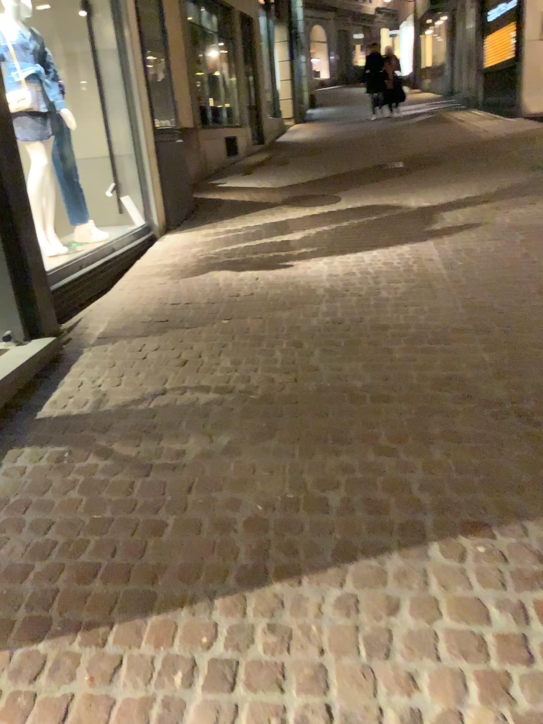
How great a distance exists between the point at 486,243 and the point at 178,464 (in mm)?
3413

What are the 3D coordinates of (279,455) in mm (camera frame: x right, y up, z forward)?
(38, -394, 2344)

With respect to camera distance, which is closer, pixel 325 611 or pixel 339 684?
pixel 339 684

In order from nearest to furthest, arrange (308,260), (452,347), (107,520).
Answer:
(107,520), (452,347), (308,260)

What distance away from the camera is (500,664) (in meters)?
1.44

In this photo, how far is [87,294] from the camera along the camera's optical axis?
4418mm

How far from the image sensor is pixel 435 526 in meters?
1.90

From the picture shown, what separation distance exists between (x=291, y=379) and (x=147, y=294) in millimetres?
1825

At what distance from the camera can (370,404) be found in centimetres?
265

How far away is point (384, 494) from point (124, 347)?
1.96m

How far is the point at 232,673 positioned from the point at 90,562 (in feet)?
2.08

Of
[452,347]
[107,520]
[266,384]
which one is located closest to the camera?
[107,520]

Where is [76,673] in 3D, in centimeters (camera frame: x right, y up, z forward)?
(-49, -81, 153)

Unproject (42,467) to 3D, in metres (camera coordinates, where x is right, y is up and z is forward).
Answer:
(-0.91, -0.45, 2.40)

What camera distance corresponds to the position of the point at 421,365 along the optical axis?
2963 mm

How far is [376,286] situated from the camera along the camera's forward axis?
415 cm

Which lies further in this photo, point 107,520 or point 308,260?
point 308,260

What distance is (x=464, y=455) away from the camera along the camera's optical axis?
2242mm

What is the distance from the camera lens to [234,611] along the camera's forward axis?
1665 mm

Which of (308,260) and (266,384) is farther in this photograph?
(308,260)

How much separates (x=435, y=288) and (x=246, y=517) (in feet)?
8.14

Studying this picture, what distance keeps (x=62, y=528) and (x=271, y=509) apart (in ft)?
2.35

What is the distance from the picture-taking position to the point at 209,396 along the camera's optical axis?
2852mm
